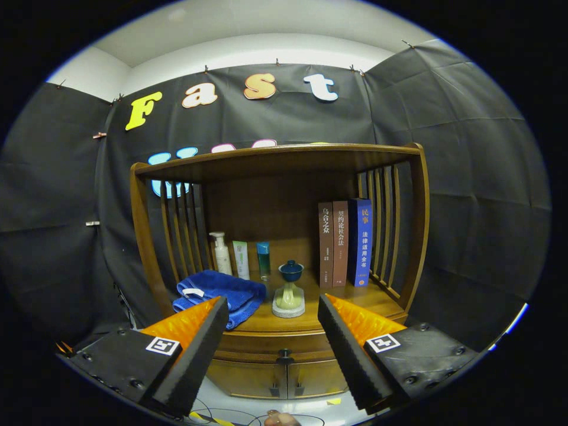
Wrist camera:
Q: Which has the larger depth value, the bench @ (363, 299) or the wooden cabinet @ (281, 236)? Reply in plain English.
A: The wooden cabinet, I'd say.
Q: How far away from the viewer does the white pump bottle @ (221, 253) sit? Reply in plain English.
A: The depth is 55.6 cm.
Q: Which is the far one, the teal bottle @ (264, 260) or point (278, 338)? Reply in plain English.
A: The teal bottle @ (264, 260) is further away.
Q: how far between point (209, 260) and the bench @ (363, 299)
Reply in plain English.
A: About 49.3 cm, straight-line.
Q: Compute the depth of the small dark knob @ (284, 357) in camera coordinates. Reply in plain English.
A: Depth: 25.3 cm.
